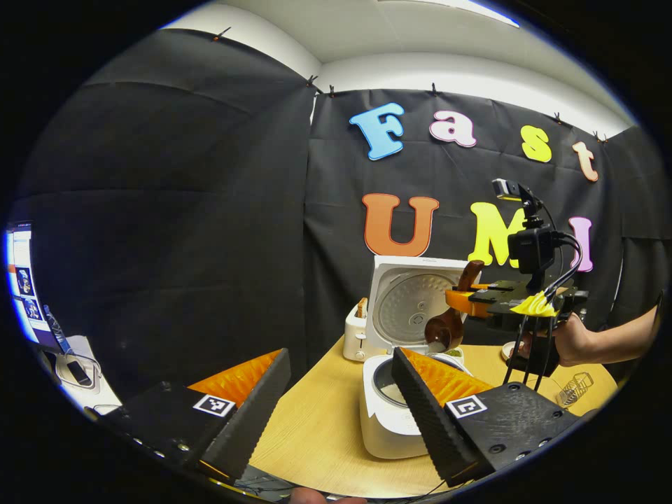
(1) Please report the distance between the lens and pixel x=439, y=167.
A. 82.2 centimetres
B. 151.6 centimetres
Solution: A
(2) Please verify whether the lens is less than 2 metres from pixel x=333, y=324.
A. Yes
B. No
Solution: A
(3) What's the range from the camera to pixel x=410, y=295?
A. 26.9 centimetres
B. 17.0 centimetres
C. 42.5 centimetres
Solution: C
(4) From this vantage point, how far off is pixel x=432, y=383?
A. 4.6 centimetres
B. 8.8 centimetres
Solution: B
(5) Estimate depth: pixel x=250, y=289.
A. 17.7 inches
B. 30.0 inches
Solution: B
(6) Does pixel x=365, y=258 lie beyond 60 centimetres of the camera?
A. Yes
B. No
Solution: A
